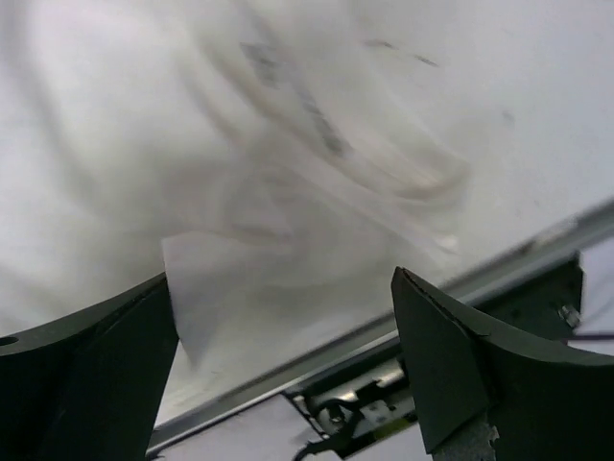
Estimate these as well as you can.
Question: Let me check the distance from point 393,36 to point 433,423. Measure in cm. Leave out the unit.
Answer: 13.3

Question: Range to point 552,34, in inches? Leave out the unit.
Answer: 6.1

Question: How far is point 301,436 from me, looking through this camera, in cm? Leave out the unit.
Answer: 26.7

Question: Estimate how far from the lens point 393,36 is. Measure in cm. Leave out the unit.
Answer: 14.1

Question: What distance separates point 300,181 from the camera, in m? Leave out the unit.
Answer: 0.164

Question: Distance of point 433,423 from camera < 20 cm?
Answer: yes

